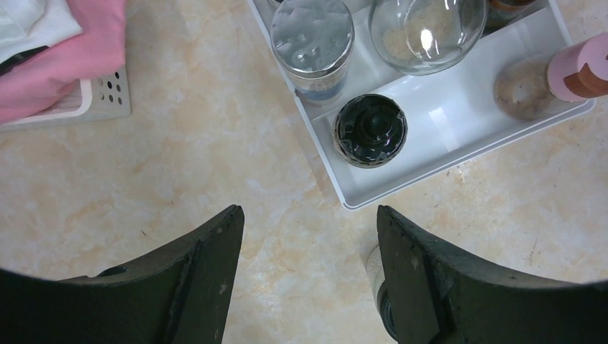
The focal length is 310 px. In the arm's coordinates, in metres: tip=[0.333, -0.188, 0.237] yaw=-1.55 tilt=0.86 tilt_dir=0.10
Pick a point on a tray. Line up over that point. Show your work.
Tray: pixel (459, 125)
Going straight down, the gripper lands at: (325, 186)
Gap right in the image ≈ 0.152 m
Gap up in the image ≈ 0.072 m
Image right, in the arm's axes = (cos(yaw), sin(yaw)) = (cos(-1.55), sin(-1.55)) = (0.021, -1.000)
Image up, in the arm's axes = (-sin(yaw), cos(yaw)) = (1.000, 0.021)
Move = gap right × image right + gap up × image up = 0.152 × (0.021, -1.000) + 0.072 × (1.000, 0.021) = (0.075, -0.150) m
Target = tip + move = (0.333, -0.188) + (0.075, -0.150) = (0.408, -0.338) m
Distance to move = √(0.075² + (-0.150)²) = 0.168 m
Already lined up (within 0.02 m)? 0.168 ≥ 0.02, so no
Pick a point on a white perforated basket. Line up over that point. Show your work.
White perforated basket: pixel (97, 100)
Going straight down, the gripper lands at: (325, 186)
Gap right in the image ≈ -0.230 m
Gap up in the image ≈ 0.090 m
Image right, in the arm's axes = (cos(yaw), sin(yaw)) = (cos(-1.55), sin(-1.55)) = (0.021, -1.000)
Image up, in the arm's axes = (-sin(yaw), cos(yaw)) = (1.000, 0.021)
Move = gap right × image right + gap up × image up = -0.230 × (0.021, -1.000) + 0.090 × (1.000, 0.021) = (0.085, 0.232) m
Target = tip + move = (0.333, -0.188) + (0.085, 0.232) = (0.418, 0.044) m
Distance to move = √(0.085² + 0.232²) = 0.247 m
Already lined up (within 0.02 m)? 0.247 ≥ 0.02, so no
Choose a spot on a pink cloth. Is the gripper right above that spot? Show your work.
Pink cloth: pixel (87, 56)
Going straight down, the gripper lands at: (325, 186)
Gap right in the image ≈ -0.209 m
Gap up in the image ≈ 0.120 m
Image right, in the arm's axes = (cos(yaw), sin(yaw)) = (cos(-1.55), sin(-1.55)) = (0.021, -1.000)
Image up, in the arm's axes = (-sin(yaw), cos(yaw)) = (1.000, 0.021)
Move = gap right × image right + gap up × image up = -0.209 × (0.021, -1.000) + 0.120 × (1.000, 0.021) = (0.116, 0.212) m
Target = tip + move = (0.333, -0.188) + (0.116, 0.212) = (0.449, 0.024) m
Distance to move = √(0.116² + 0.212²) = 0.242 m
Lined up (within 0.02 m)? 0.242 ≥ 0.02, so no
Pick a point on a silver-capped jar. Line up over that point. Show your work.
Silver-capped jar: pixel (311, 28)
Going straight down, the gripper lands at: (325, 186)
Gap right in the image ≈ -0.005 m
Gap up in the image ≈ 0.115 m
Image right, in the arm's axes = (cos(yaw), sin(yaw)) = (cos(-1.55), sin(-1.55)) = (0.021, -1.000)
Image up, in the arm's axes = (-sin(yaw), cos(yaw)) = (1.000, 0.021)
Move = gap right × image right + gap up × image up = -0.005 × (0.021, -1.000) + 0.115 × (1.000, 0.021) = (0.115, 0.007) m
Target = tip + move = (0.333, -0.188) + (0.115, 0.007) = (0.448, -0.181) m
Distance to move = √(0.115² + 0.007²) = 0.115 m
Already lined up (within 0.02 m)? 0.115 ≥ 0.02, so no
